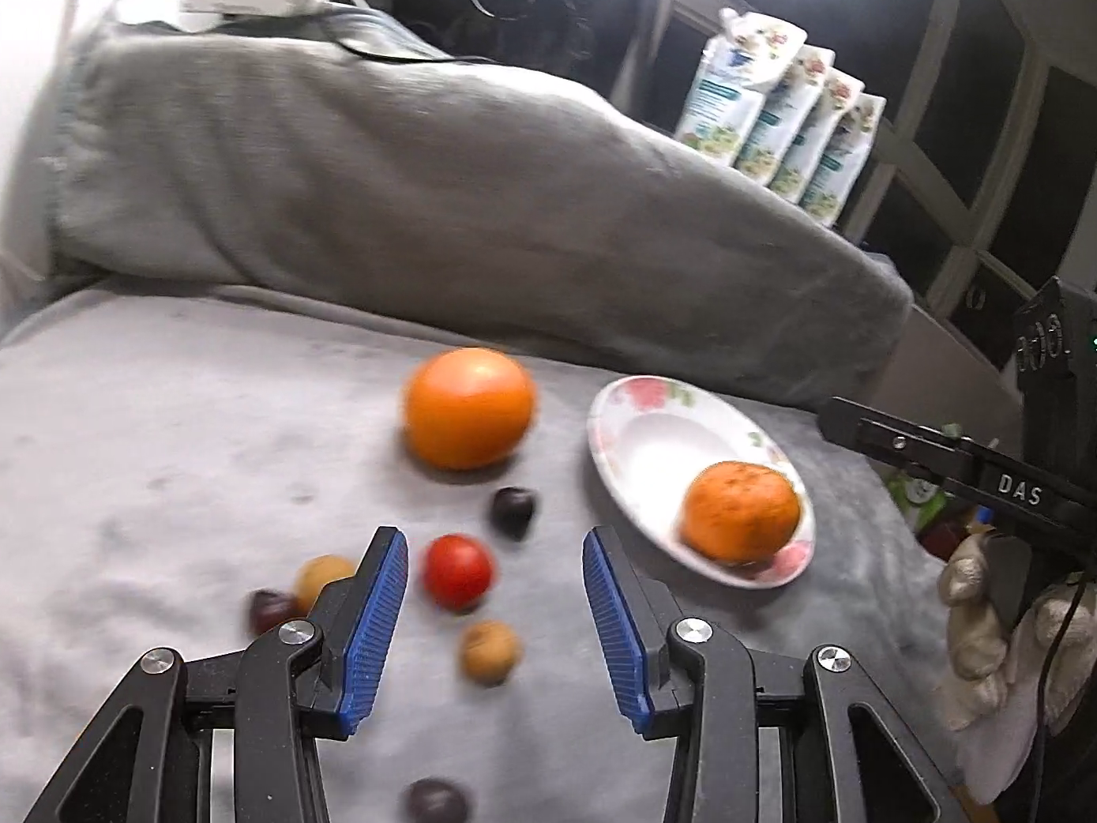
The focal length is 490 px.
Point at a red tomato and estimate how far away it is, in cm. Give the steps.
Position in the image: (457, 571)
Endpoints: (423, 550), (486, 593)
Apparent size = sqrt((486 - 423)^2 + (593 - 550)^2) = 76 px
Real size: about 3.3 cm
Depth = focal length * real size / apparent size = 490 * 3.3 / 76 = 21.3 cm
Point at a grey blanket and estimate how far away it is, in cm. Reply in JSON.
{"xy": [112, 490], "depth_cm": 18.2}
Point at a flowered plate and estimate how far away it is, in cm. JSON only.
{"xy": [633, 402], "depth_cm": 33.5}
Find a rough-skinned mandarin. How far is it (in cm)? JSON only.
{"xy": [741, 512], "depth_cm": 22.9}
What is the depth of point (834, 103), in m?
0.410
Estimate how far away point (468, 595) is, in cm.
19.7
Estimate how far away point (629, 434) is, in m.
0.319
